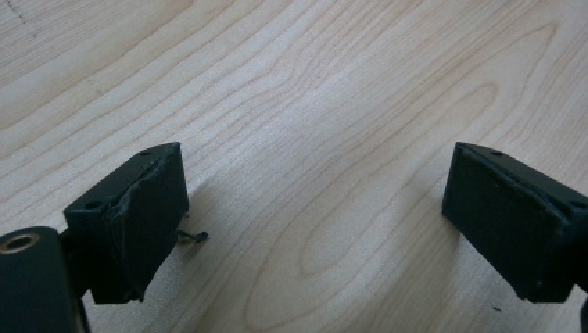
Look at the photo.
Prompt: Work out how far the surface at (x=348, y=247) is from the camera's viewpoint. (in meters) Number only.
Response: 0.094

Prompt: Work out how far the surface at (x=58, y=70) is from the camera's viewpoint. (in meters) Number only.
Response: 0.121

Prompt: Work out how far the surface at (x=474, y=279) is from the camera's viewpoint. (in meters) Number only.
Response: 0.091

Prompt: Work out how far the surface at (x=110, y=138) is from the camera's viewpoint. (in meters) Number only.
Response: 0.109

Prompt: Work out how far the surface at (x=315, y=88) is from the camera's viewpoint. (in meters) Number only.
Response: 0.119

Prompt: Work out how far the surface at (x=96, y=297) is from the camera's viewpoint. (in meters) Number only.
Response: 0.065

